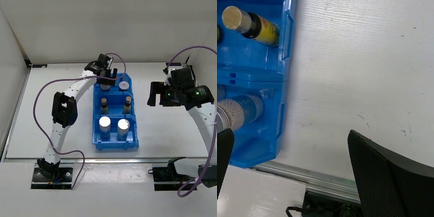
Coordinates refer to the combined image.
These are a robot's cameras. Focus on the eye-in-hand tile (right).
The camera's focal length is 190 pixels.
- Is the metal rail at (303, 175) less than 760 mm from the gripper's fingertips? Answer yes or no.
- yes
